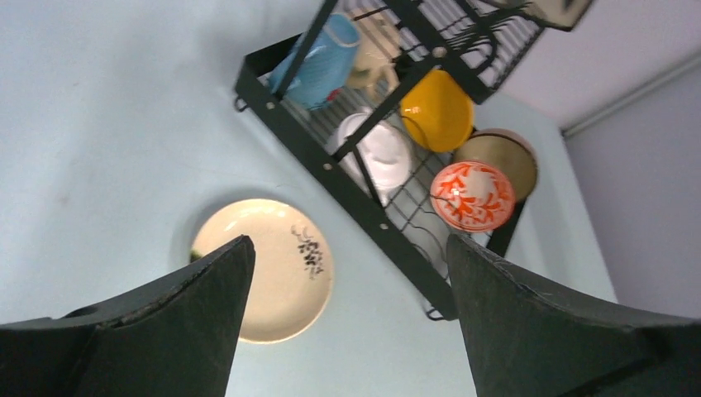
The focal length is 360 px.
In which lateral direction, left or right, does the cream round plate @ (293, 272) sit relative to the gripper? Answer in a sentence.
Relative to the gripper, the cream round plate @ (293, 272) is on the left.
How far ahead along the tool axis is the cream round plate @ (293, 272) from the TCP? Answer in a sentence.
In the gripper's forward direction, the gap from the tips to the cream round plate @ (293, 272) measures 0.107 m.
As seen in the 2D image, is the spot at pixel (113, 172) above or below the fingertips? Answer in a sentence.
In the 2D image, the spot at pixel (113, 172) is above the fingertips.
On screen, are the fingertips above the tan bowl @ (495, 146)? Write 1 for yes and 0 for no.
0.
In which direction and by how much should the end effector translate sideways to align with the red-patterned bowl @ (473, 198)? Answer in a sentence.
Lining my fingers up with the red-patterned bowl @ (473, 198) takes a sideways move of 0.190 m right.
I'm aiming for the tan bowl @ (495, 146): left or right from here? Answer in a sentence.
Relative to the end effector, the tan bowl @ (495, 146) falls on the right.
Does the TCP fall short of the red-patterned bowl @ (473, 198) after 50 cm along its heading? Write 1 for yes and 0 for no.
0
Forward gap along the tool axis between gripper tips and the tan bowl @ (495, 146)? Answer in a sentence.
The along-axis distance from the fingertips to the tan bowl @ (495, 146) works out to 0.303 m.
